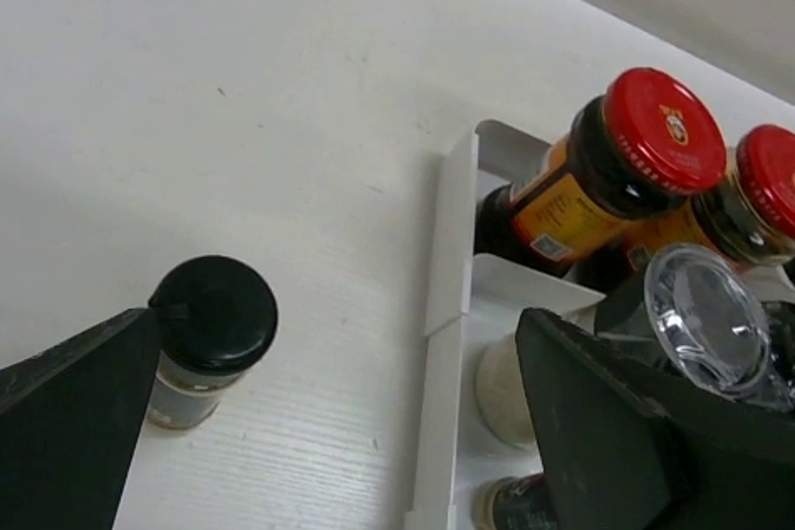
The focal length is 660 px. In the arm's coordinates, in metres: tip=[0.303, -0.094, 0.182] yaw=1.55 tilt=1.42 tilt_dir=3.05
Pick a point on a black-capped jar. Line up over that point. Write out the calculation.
Black-capped jar: pixel (213, 307)
Going straight down, the gripper lands at: (191, 467)
Gap right in the image ≈ -0.017 m (as if seen from straight overhead; perspective puts the point's pixel right of the landing spot)
Gap up in the image ≈ 0.029 m
Image right, in the arm's axes = (cos(yaw), sin(yaw)) = (cos(1.55), sin(1.55)) = (0.021, 1.000)
Image up, in the arm's axes = (-sin(yaw), cos(yaw)) = (-1.000, 0.021)
Move = gap right × image right + gap up × image up = -0.017 × (0.021, 1.000) + 0.029 × (-1.000, 0.021) = (-0.029, -0.016) m
Target = tip + move = (0.303, -0.094) + (-0.029, -0.016) = (0.274, -0.110) m
Length of the move = √((-0.029)² + (-0.016)²) = 0.033 m
Lined up already (within 0.02 m)? 0.033 ≥ 0.02, so no
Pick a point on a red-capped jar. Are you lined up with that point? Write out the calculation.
Red-capped jar: pixel (643, 148)
Going straight down, the gripper lands at: (191, 467)
Gap right in the image ≈ 0.151 m
Gap up in the image ≈ 0.117 m
Image right, in the arm's axes = (cos(yaw), sin(yaw)) = (cos(1.55), sin(1.55)) = (0.021, 1.000)
Image up, in the arm's axes = (-sin(yaw), cos(yaw)) = (-1.000, 0.021)
Move = gap right × image right + gap up × image up = 0.151 × (0.021, 1.000) + 0.117 × (-1.000, 0.021) = (-0.114, 0.153) m
Target = tip + move = (0.303, -0.094) + (-0.114, 0.153) = (0.189, 0.059) m
Length of the move = √((-0.114)² + 0.153²) = 0.191 m
Lined up (within 0.02 m)? 0.191 ≥ 0.02, so no
